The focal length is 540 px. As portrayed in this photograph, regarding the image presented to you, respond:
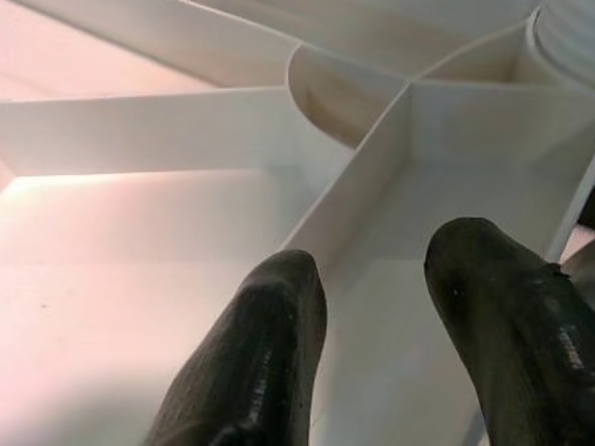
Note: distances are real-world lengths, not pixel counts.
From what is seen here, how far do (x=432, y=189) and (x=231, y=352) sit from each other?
4.42 inches

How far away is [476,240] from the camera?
8.6 centimetres

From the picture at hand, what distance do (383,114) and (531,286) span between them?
0.10 meters

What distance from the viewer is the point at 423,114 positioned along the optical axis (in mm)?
167

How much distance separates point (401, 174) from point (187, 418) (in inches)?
4.81

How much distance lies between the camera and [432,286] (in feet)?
0.32

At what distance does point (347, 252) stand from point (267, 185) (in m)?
0.04

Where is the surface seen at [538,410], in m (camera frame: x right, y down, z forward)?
(0.028, 0.022, 0.061)

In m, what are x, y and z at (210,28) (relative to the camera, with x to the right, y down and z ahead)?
(-0.032, -0.072, 0.197)

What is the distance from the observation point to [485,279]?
0.247 feet

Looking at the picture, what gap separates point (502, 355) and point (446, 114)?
0.11 metres

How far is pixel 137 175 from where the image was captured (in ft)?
0.65

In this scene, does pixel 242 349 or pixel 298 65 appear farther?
pixel 298 65

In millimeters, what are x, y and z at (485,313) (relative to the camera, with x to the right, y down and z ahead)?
(26, 13, 74)

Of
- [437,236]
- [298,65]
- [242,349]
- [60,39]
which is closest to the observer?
[242,349]

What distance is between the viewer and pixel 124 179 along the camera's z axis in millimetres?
204

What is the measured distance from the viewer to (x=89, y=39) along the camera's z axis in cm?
22.8

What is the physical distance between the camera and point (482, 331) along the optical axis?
0.249 ft

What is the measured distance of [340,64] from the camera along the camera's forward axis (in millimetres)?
174

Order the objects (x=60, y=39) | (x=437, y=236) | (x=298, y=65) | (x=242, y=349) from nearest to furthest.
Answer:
(x=242, y=349) → (x=437, y=236) → (x=298, y=65) → (x=60, y=39)

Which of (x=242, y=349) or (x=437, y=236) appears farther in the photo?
(x=437, y=236)

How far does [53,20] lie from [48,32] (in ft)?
0.03
